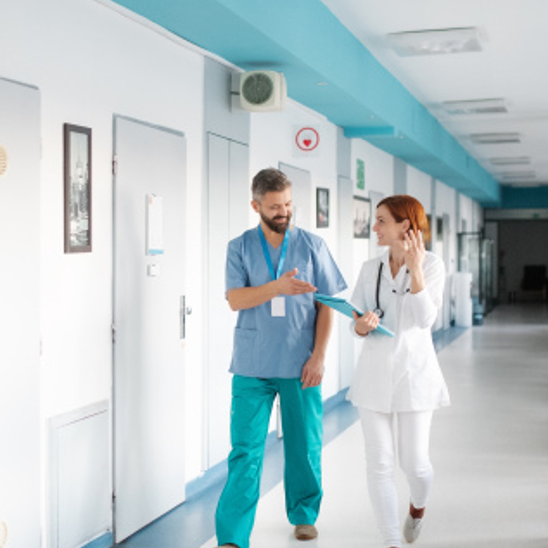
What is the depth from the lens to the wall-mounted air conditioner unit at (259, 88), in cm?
570.3
